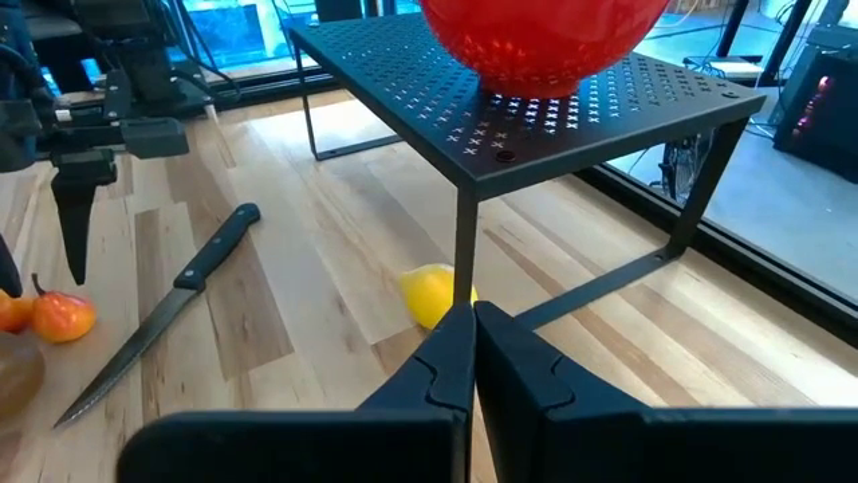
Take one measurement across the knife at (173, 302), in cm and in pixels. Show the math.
True size ≈ 20.0 cm
Opposite edges: (73, 419), (255, 207)
Size in pixels = √((255 - 73)² + (419 - 207)²) = 279 px
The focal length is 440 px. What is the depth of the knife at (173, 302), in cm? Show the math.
Distance = focal length · true size / size in pixels = 440 · 20.0 / 279 = 31.5 cm
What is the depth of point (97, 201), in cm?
41.9
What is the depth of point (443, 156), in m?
0.205
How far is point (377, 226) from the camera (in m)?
0.391
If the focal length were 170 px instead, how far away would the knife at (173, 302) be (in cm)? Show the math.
Distance = focal length · true size / size in pixels = 170 · 20.0 / 279 = 12.2 cm
